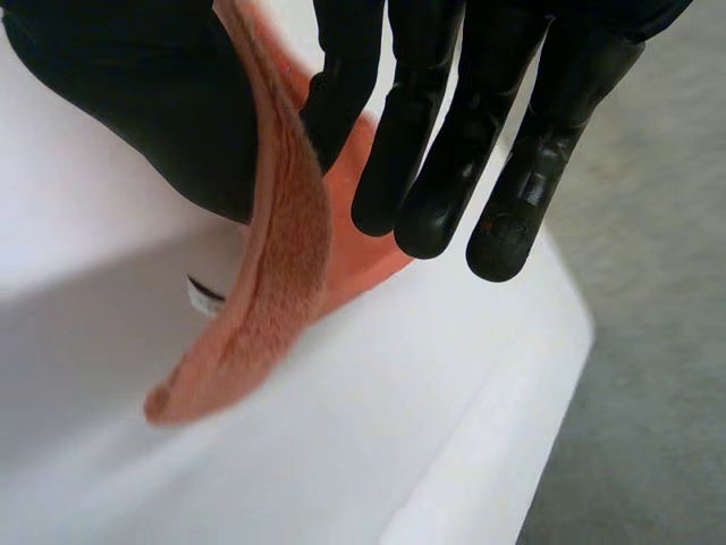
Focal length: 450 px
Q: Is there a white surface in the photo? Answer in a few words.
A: Yes, there is.
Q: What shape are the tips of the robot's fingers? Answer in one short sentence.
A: The fingertips are rounded.
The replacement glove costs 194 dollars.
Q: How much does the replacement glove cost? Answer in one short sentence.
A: The replacement glove costs 194 dollars.
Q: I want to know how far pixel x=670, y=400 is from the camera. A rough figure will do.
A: 71 centimetres
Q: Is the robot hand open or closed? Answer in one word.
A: Open
